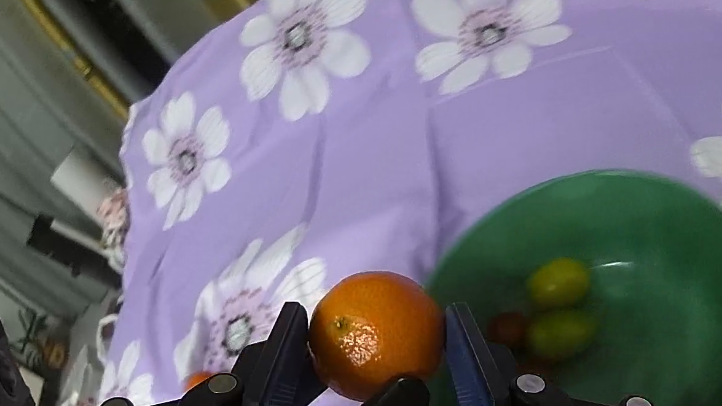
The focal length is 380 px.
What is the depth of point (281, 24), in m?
0.559
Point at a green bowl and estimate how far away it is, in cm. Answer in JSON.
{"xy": [686, 224], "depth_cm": 16.9}
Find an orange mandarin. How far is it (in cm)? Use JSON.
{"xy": [377, 335], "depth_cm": 10.3}
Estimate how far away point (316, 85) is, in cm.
58.0
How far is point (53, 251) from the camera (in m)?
1.077
